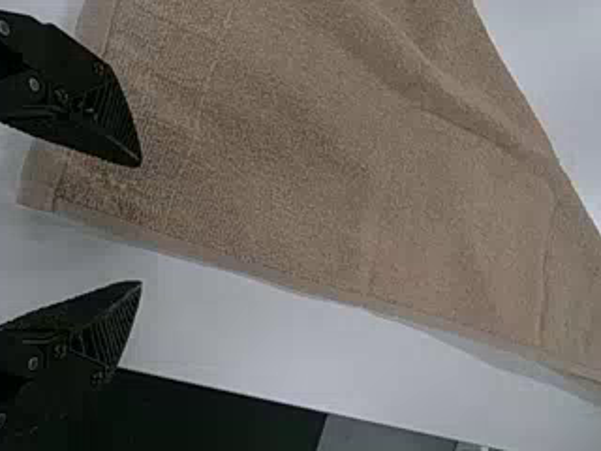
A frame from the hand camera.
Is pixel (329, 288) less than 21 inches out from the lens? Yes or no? Yes.
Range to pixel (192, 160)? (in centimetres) 22.9 centimetres.
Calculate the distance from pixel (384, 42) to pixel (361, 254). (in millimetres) 150 millimetres.
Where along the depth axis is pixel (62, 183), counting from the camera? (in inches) 7.7 inches.
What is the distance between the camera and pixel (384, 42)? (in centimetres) 28.7 centimetres.
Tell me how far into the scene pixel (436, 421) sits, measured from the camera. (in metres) 0.326 metres.
